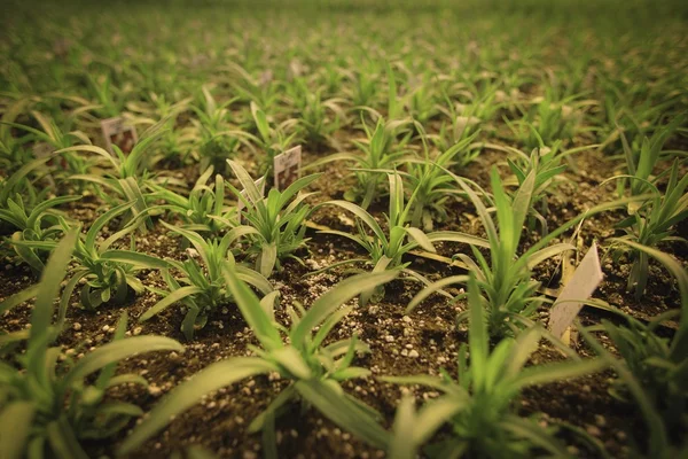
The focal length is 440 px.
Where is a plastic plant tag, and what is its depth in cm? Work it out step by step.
Pixel: (576, 293)
Endpoints: (553, 334), (596, 244)
Apparent size = √((596 - 553)² + (334 - 244)²) = 100 px
Real size ≈ 5.0 cm
Distance from the camera = focal length · real size / apparent size = 440 · 5.0 / 100 = 22.0 cm
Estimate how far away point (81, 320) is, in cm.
25.3
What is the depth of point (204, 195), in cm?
30.5
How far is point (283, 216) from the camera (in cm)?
27.8
